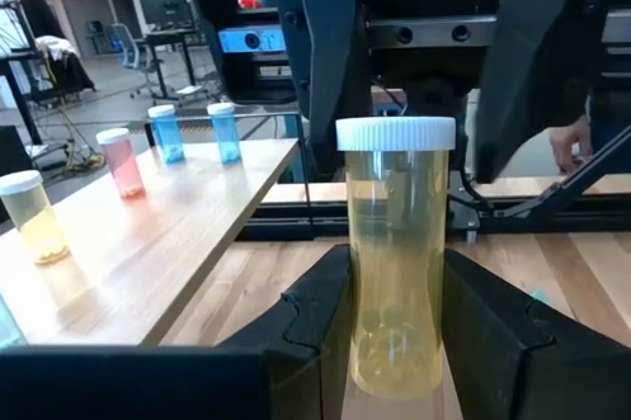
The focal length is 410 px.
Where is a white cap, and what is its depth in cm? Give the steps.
Position in the image: (367, 133)
Endpoints: (337, 133), (455, 133)
Apparent size = 455 - 337 = 118 px
Real size ~ 2.6 cm
Distance from the camera = focal length * real size / apparent size = 410 * 2.6 / 118 = 9.0 cm
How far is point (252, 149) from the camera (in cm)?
48.1
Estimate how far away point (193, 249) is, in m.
0.284
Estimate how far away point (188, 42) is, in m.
5.124
